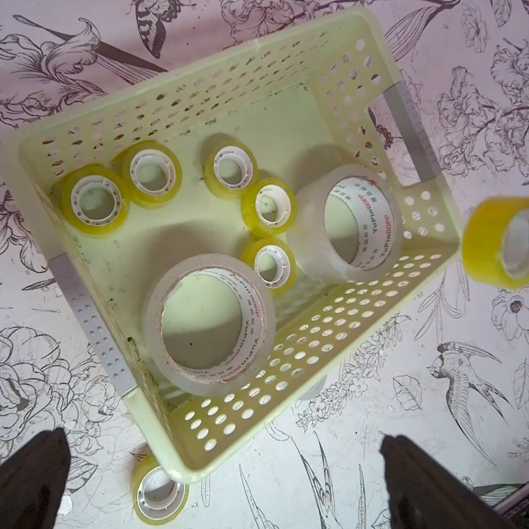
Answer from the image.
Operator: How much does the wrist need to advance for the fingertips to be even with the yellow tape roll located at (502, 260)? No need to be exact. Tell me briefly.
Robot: The yellow tape roll located at (502, 260): 97 mm.
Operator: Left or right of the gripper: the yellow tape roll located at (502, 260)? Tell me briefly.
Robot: My answer: right.
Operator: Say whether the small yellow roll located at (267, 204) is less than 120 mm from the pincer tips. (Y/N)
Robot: N.
